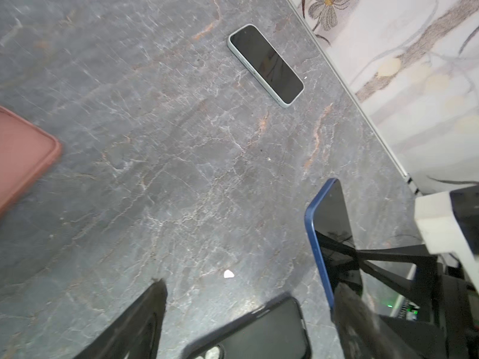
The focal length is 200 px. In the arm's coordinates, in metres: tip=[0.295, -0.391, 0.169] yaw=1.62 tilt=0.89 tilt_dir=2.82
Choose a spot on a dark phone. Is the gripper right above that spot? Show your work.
Dark phone: at (248, 40)
Spot straight below the gripper: (192, 270)
Error right in the image: about 0.064 m
Error up in the image: about 0.349 m
Image right, in the arm's axes = (cos(yaw), sin(yaw)) = (cos(1.62), sin(1.62)) = (-0.049, 0.999)
Image up, in the arm's axes = (-sin(yaw), cos(yaw)) = (-0.999, -0.049)
Move = error right * image right + error up * image up = 0.064 * (-0.049, 0.999) + 0.349 * (-0.999, -0.049) = (-0.352, 0.047) m
New position = tip + move = (0.295, -0.391) + (-0.352, 0.047) = (-0.057, -0.344) m
Distance to move = sqrt((-0.352)^2 + 0.047^2) = 0.355 m
Lined up (within 0.02 m)? 0.355 >= 0.02, so no
